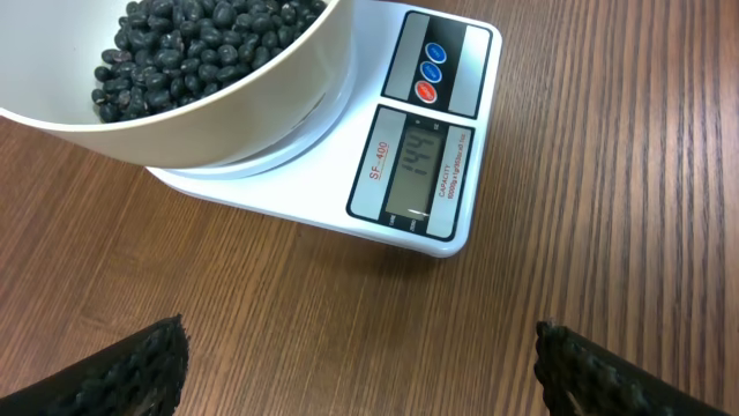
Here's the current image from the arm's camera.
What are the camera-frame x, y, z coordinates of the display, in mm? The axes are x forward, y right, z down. (196, 21, -12)
